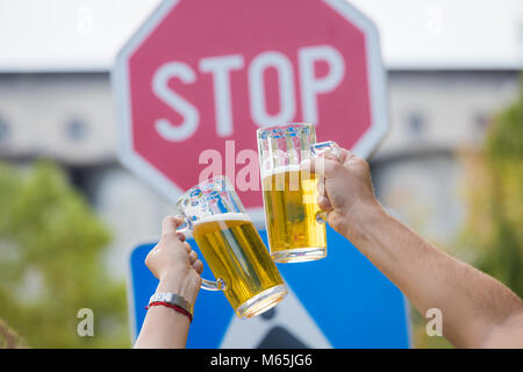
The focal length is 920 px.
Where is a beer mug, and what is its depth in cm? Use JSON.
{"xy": [231, 248], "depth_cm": 132.2}
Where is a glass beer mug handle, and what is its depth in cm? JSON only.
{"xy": [319, 152], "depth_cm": 132.5}
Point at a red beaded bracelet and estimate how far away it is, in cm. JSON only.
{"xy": [173, 308], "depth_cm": 120.4}
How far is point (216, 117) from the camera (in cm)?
162.0
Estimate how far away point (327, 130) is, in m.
1.576
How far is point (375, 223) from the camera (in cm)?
124.1
